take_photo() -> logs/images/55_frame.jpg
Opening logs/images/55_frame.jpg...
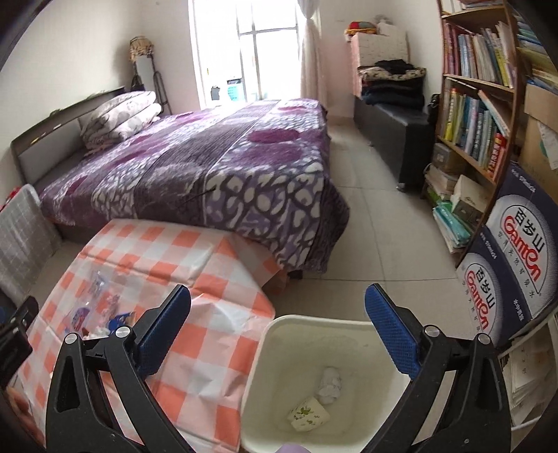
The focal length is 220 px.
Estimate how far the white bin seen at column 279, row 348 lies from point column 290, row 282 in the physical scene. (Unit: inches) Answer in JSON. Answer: {"estimate_in": 13.2}
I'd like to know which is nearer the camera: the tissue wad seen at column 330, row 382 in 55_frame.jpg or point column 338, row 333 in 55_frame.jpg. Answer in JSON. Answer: {"estimate": "point column 338, row 333 in 55_frame.jpg"}
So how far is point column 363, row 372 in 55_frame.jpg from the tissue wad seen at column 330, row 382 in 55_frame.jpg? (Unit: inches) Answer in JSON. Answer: {"estimate_in": 3.2}
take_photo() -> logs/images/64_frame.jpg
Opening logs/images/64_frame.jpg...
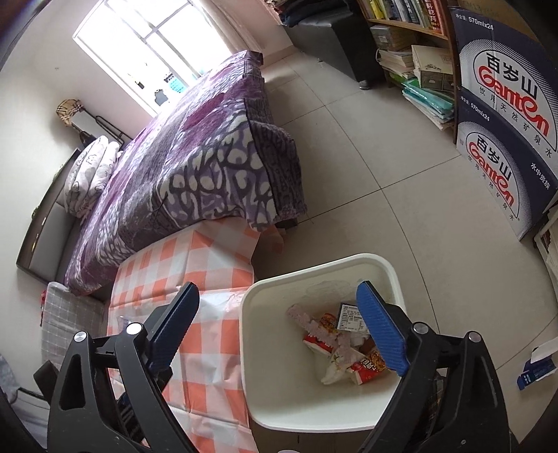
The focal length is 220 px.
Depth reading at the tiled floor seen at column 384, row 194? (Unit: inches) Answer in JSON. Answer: {"estimate_in": 22.4}
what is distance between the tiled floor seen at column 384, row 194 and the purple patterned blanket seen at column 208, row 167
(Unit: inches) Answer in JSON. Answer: {"estimate_in": 18.9}
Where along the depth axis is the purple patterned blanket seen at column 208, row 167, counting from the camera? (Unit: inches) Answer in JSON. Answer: {"estimate_in": 17.1}
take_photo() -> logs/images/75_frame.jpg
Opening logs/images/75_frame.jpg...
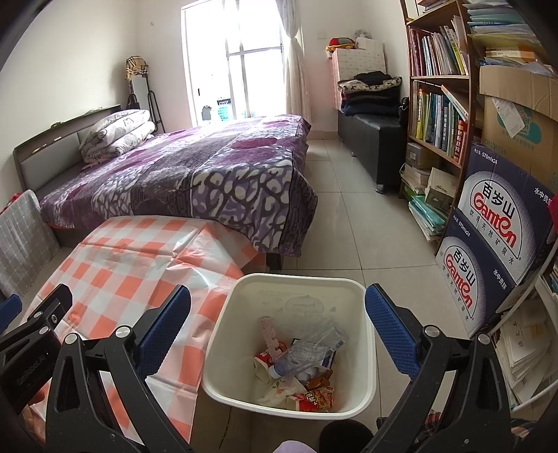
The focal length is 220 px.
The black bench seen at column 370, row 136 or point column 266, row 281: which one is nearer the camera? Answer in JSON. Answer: {"estimate": "point column 266, row 281"}
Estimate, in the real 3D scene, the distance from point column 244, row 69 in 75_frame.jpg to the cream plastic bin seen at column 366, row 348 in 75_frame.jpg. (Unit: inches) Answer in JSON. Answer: {"estimate_in": 109.8}
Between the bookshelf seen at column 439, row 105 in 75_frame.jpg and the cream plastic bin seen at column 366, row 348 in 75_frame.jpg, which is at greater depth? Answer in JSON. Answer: {"estimate": "bookshelf"}
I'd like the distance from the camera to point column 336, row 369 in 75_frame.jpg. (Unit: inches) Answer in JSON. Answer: {"estimate_in": 15.5}
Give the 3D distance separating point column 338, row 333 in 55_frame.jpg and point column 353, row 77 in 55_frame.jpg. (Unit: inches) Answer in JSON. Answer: {"estimate_in": 86.8}
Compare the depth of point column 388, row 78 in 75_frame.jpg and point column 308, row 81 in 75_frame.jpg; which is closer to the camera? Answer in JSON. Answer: {"estimate": "point column 388, row 78 in 75_frame.jpg"}
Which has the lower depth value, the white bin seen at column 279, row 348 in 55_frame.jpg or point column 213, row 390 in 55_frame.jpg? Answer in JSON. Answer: {"estimate": "point column 213, row 390 in 55_frame.jpg"}
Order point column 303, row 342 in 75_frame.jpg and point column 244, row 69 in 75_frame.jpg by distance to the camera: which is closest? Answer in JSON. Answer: {"estimate": "point column 303, row 342 in 75_frame.jpg"}
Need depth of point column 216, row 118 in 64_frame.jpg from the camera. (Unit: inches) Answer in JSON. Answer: {"estimate_in": 19.5}
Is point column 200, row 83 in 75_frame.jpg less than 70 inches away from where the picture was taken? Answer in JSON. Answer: {"estimate": false}
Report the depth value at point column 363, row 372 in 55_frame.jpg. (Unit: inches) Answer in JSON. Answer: {"estimate_in": 14.1}
